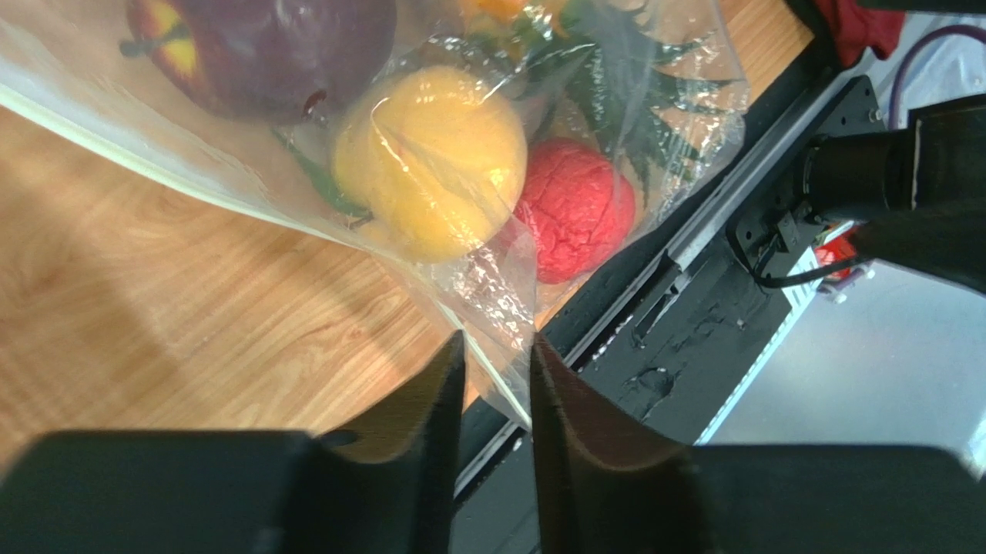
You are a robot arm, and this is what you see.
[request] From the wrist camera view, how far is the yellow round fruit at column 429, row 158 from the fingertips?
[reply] approximately 7.1 centimetres
